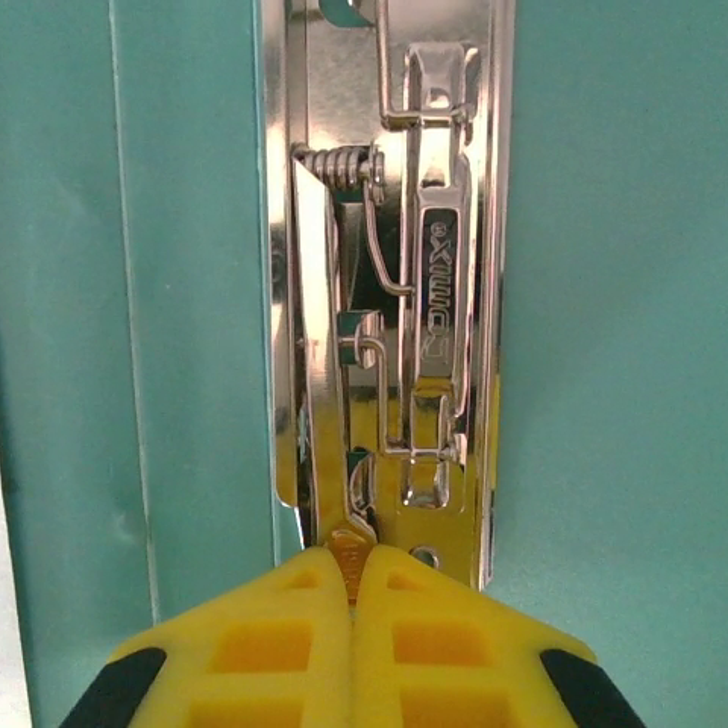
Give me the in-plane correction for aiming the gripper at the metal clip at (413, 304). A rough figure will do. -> Slide 1 cm right and 4 cm up.
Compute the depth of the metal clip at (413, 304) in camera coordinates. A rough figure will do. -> Estimated at 8 cm.
